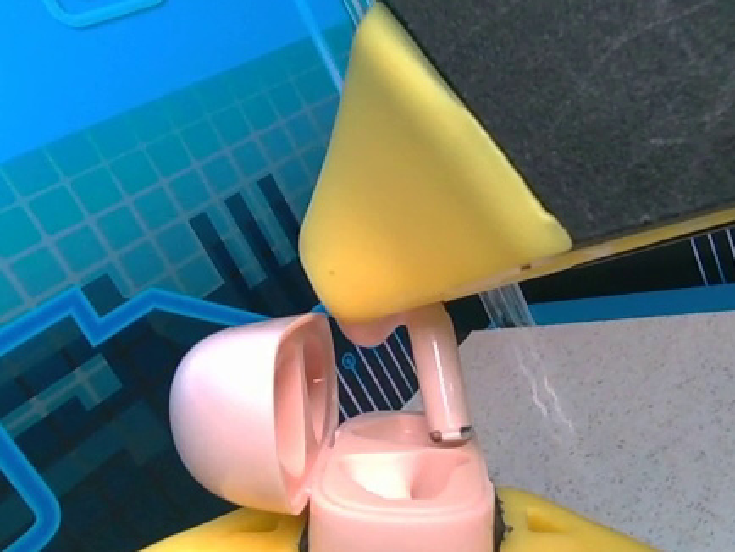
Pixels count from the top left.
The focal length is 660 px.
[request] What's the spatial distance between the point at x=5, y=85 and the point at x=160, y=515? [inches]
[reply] ~14.4 inches.
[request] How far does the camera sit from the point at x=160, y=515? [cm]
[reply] ~55.3 centimetres.
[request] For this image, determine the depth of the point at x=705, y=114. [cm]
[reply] ~5.8 centimetres.
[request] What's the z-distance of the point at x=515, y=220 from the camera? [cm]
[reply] ~6.6 centimetres.
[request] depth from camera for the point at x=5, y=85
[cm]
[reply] ~52.4 centimetres.
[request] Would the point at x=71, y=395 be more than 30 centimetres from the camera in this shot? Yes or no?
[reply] Yes.
